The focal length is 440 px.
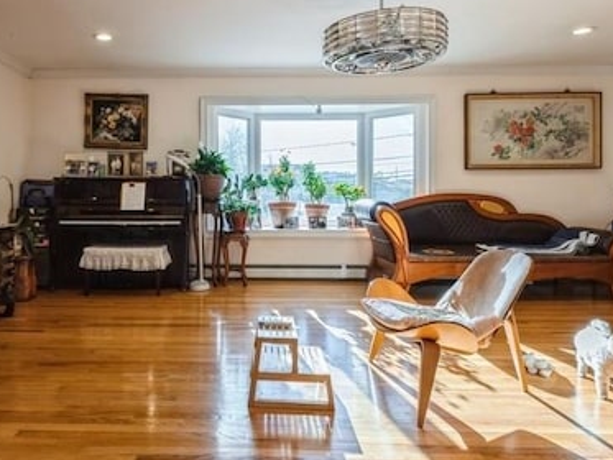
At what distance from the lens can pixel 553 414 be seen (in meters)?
2.40

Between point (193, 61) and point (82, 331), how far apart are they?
2.87 metres

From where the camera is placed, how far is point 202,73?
4711 millimetres

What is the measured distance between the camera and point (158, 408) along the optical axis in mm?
2111

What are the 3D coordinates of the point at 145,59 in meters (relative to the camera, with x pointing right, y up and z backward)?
(-1.66, 1.76, -4.21)

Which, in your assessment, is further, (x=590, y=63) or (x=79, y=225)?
(x=590, y=63)

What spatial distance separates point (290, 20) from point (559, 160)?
11.6 feet

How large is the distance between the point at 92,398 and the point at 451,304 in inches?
82.3

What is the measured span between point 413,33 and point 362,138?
3.03 metres

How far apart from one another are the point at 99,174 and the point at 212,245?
1.48 meters

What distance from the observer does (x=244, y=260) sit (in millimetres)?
4708

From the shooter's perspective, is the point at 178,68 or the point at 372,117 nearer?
the point at 178,68

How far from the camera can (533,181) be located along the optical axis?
539 centimetres

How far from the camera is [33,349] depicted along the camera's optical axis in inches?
106

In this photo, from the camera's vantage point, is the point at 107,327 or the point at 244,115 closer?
the point at 107,327

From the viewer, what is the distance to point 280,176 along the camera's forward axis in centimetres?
520

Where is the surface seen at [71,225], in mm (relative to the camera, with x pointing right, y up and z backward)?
(-2315, 37, -4023)

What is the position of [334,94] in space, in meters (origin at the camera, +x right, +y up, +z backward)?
(0.28, 1.54, -5.03)

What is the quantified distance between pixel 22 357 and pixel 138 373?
0.81 m

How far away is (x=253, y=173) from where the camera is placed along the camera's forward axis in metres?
5.27

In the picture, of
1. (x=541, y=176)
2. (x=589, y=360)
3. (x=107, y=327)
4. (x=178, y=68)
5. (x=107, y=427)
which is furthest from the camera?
(x=541, y=176)

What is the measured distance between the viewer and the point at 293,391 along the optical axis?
2367 millimetres

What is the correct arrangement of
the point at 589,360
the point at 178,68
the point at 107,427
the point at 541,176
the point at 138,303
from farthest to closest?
the point at 541,176, the point at 178,68, the point at 138,303, the point at 589,360, the point at 107,427
